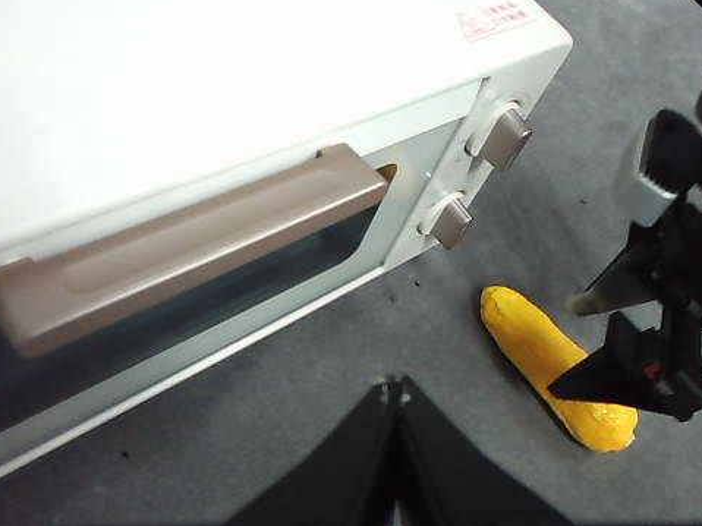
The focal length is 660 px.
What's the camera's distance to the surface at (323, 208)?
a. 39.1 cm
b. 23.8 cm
b
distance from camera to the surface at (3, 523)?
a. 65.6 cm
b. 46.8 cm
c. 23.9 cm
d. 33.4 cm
d
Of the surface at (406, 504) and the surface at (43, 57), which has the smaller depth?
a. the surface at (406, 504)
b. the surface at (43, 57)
a
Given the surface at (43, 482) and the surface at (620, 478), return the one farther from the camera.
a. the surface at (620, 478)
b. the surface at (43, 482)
a
